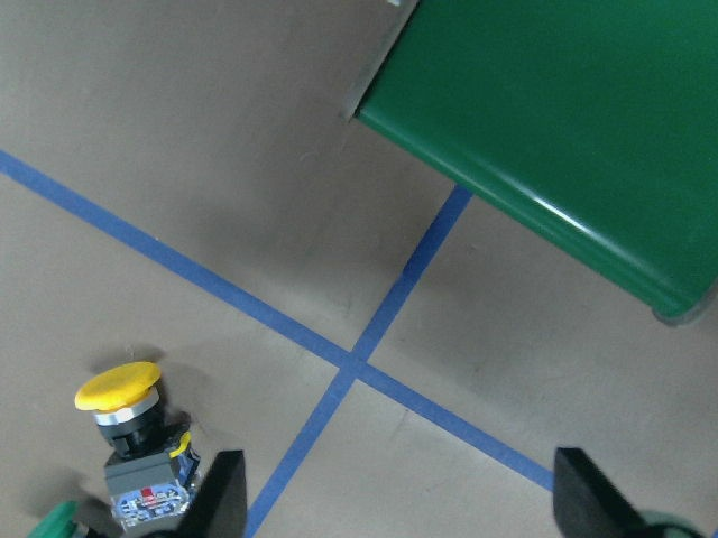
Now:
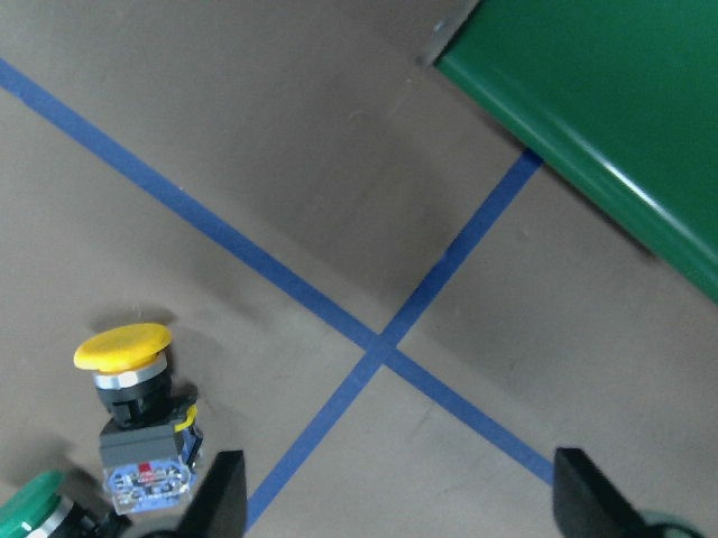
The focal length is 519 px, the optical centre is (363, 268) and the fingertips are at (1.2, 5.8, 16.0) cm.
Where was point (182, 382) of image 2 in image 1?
[176, 411]
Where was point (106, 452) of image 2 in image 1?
[111, 481]
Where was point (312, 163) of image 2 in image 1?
[271, 203]
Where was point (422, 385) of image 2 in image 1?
[394, 394]
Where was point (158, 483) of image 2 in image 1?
[160, 505]
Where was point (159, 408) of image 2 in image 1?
[155, 438]
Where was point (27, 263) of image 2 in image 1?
[27, 317]
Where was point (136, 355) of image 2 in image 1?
[129, 393]
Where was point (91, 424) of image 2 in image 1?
[96, 457]
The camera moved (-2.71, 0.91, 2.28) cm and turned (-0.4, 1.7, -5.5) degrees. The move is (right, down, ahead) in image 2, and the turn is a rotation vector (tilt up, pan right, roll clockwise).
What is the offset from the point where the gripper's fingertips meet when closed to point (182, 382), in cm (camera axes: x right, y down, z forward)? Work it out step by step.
Match in image 1: (176, 411)
Lens distortion: small
Corrected for the turn = (176, 411) rotated by (0.4, -1.7, 5.5) degrees = (146, 389)
Shift in x = 146 - 182 = -36 px
Pixels from centre = 146 - 363 = -217 px
Depth = (focal length · move right - pixels from centre · move ahead) / shift = (519 · (-2.71) - (-217) · 2.28) / (-36) = (-1406.49 - (-494.76)) / (-36) = -911.73 / (-36) = 25.3 cm
Right of the camera = (x - centre x) · depth / focal length = (182 - 363) · 25.3 / 519 = -8.8 cm
Down from the camera = (y - centre y) · depth / focal length = (382 - 268) · 25.3 / 519 = 5.6 cm
From the fingertips = (right, down, depth) - fingertips = (-8.8, 5.6, 25.3) - (1.2, 5.8, 16.0) = (-10.0, -0.2, 9.3) cm
Is that point where the fingertips would close? no
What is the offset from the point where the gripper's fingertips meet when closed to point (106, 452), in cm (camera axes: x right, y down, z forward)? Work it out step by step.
Match in image 1: (111, 481)
Lens distortion: small
Corrected for the turn = (111, 481) rotated by (0.4, -1.7, 5.5) degrees = (73, 454)
Shift in x = 73 - 106 = -33 px
Pixels from centre = 73 - 363 = -290 px
Depth = (focal length · move right - pixels from centre · move ahead) / shift = (519 · (-2.71) - (-290) · 2.28) / (-33) = (-1406.49 - (-661.2)) / (-33) = -745.29 / (-33) = 22.6 cm
Right of the camera = (x - centre x) · depth / focal length = (106 - 363) · 22.6 / 519 = -11.2 cm
Down from the camera = (y - centre y) · depth / focal length = (452 - 268) · 22.6 / 519 = 8.0 cm
From the fingertips = (right, down, depth) - fingertips = (-11.2, 8.0, 22.6) - (1.2, 5.8, 16.0) = (-12.4, 2.2, 6.6) cm
Is that point where the fingertips would close? no
